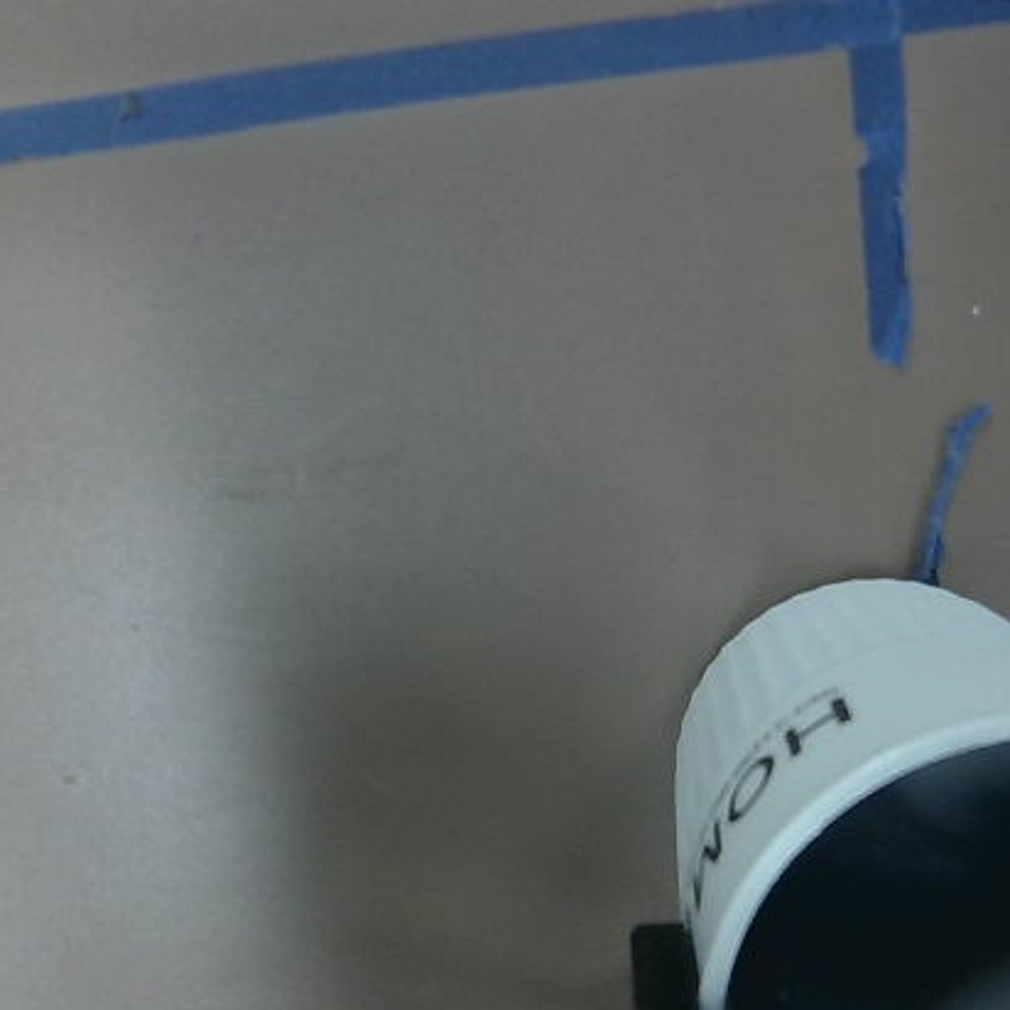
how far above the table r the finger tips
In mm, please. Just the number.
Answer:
71
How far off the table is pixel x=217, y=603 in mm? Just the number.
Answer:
0
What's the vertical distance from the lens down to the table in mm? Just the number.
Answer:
220
